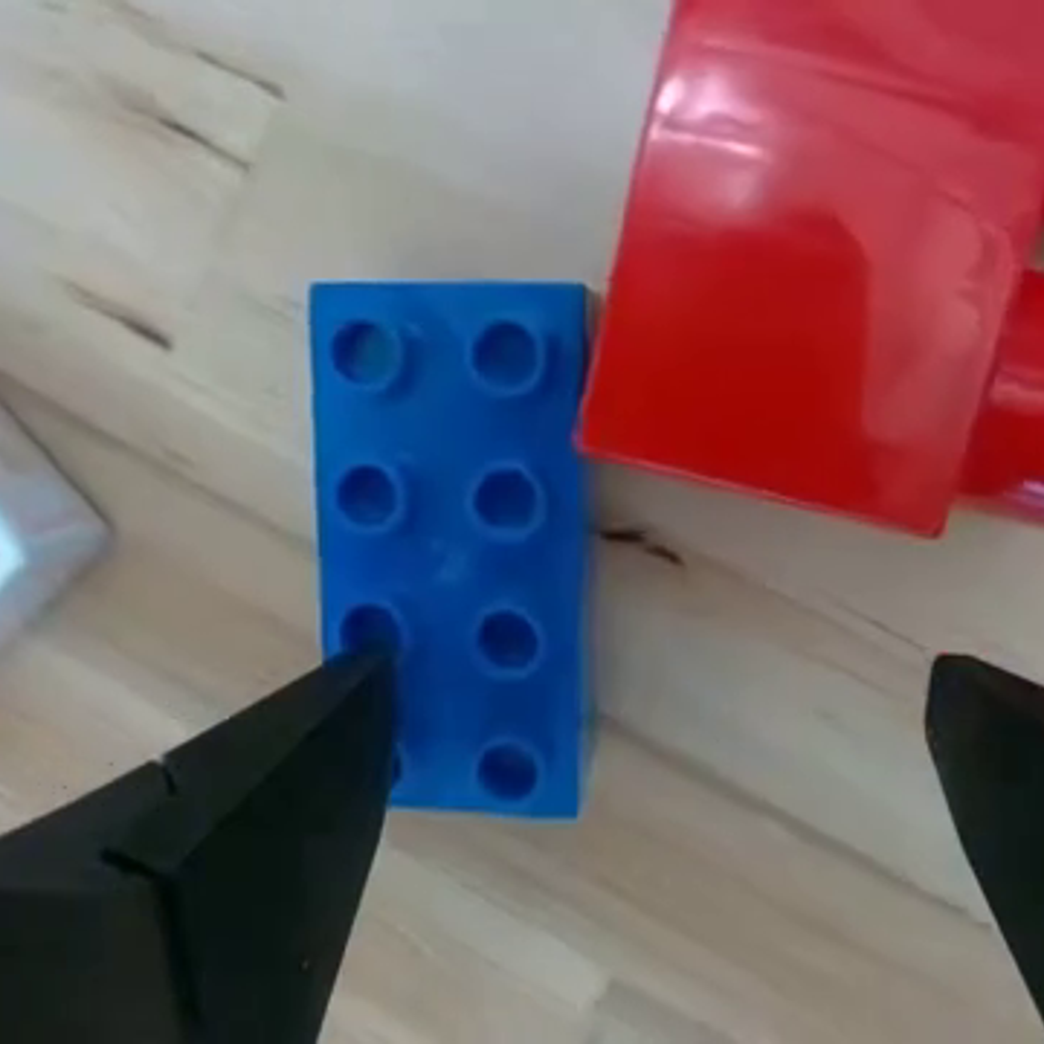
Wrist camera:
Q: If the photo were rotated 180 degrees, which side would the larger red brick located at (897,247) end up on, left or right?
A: left
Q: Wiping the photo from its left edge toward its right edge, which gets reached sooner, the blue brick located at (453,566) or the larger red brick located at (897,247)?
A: the blue brick
